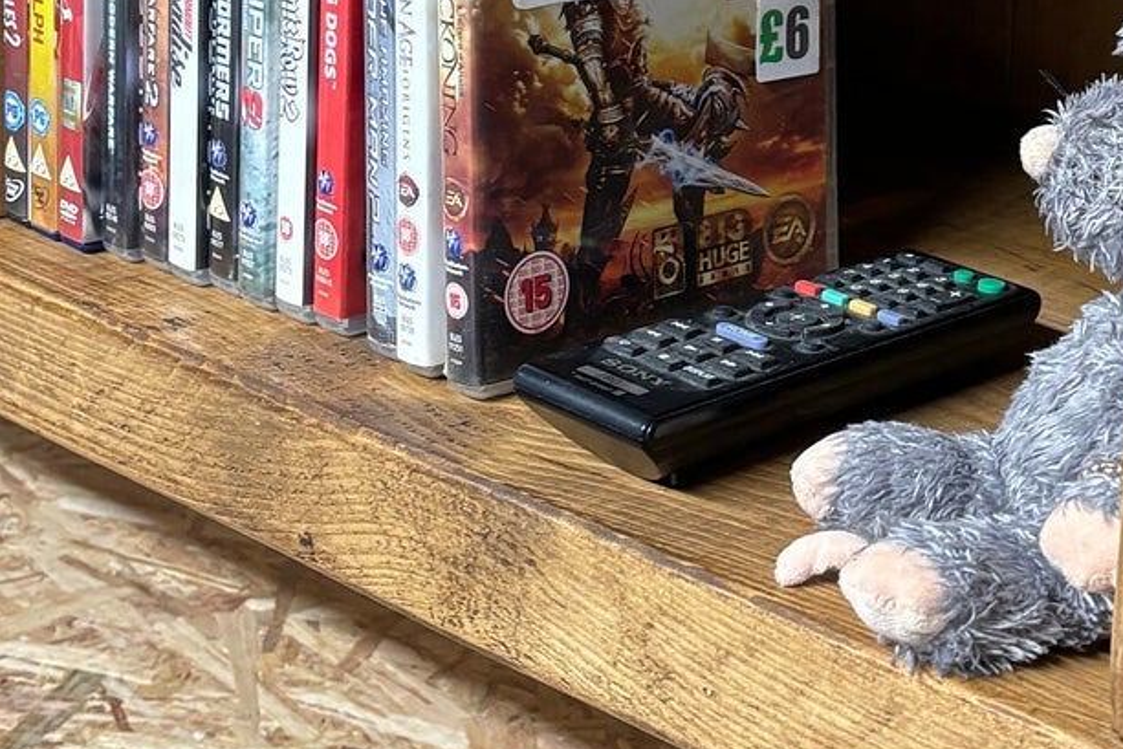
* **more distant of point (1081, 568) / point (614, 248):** point (614, 248)
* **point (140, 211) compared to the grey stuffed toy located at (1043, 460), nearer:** the grey stuffed toy located at (1043, 460)
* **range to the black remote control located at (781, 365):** 95.4 cm
